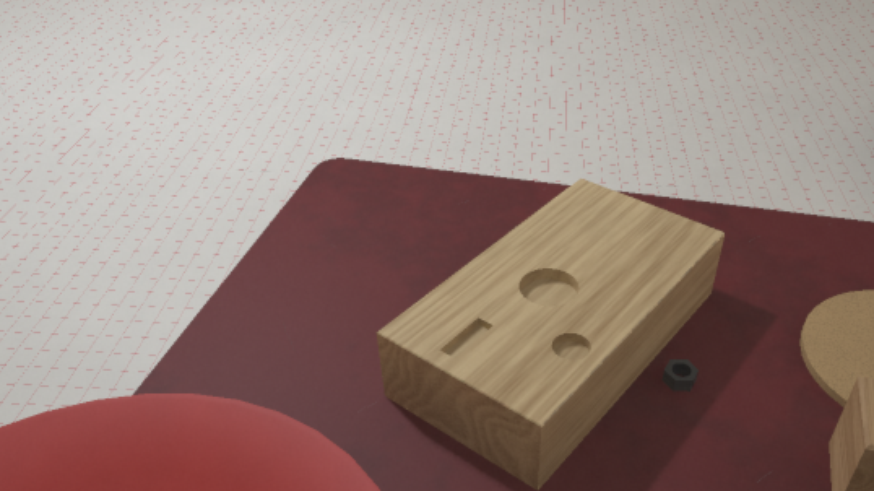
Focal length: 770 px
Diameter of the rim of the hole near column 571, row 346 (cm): 1.5
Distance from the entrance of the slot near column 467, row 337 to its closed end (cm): 0.3
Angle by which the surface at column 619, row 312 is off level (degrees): 0
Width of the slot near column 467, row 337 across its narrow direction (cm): 0.8
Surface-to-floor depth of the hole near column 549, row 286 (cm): 0.6
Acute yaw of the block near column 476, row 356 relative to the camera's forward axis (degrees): 43
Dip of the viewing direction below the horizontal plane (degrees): 36
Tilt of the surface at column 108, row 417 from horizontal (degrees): 22
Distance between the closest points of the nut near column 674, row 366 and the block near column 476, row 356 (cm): 0.9
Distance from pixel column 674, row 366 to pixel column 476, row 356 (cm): 9.4
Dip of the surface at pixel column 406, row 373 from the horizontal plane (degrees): 90
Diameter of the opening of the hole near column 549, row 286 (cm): 2.5
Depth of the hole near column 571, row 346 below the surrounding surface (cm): 0.5
